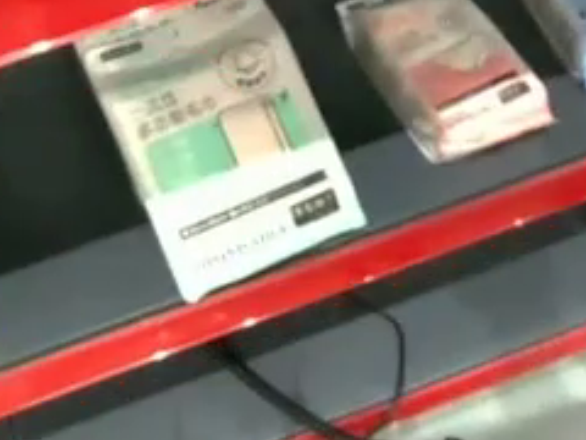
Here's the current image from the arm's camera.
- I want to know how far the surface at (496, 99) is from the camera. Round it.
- 0.72 meters
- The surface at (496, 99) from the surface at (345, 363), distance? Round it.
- 0.43 meters
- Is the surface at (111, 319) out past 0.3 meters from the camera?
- Yes
